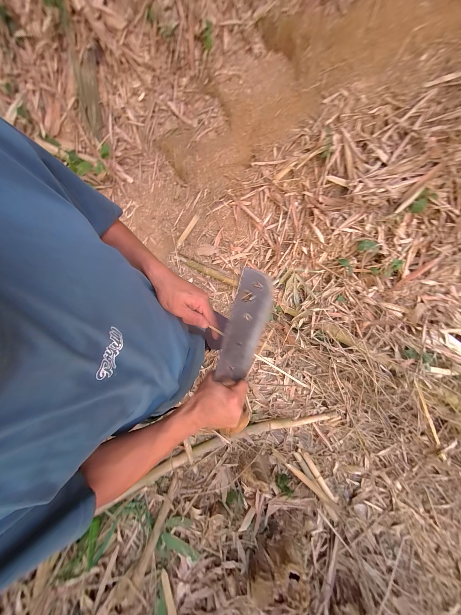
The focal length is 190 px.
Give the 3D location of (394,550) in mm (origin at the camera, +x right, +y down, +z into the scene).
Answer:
(1013, 1503, 1199)

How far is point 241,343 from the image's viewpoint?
32.9 centimetres

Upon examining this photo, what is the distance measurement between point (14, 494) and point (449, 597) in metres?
2.505

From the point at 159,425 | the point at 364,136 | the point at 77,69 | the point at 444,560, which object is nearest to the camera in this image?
the point at 159,425

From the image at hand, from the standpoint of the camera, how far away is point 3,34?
3.549 feet

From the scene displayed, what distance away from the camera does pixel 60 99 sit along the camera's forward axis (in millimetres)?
1165

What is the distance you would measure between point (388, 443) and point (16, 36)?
3.329 metres

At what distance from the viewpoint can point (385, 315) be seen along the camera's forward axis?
4.065ft

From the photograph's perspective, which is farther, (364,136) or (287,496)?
(287,496)

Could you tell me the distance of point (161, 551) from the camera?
1.071m

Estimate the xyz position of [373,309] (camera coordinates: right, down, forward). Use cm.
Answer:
(92.8, 1.0, 125.8)

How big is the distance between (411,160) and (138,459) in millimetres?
1587

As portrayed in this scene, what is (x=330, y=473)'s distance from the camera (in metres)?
1.312

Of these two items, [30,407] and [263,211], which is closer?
[30,407]

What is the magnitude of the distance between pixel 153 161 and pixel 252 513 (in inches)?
89.78

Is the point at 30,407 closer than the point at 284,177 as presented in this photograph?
Yes

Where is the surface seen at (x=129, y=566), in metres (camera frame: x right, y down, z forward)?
(-0.553, 1.413, 1.059)

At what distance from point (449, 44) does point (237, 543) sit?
2641 mm

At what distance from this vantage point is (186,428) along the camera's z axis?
34.5 centimetres

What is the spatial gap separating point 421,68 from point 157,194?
4.797 feet

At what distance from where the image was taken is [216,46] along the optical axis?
1.056 metres

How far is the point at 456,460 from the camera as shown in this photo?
1307 millimetres

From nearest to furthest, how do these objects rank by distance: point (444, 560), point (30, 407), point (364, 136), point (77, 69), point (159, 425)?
point (30, 407) < point (159, 425) < point (364, 136) < point (77, 69) < point (444, 560)
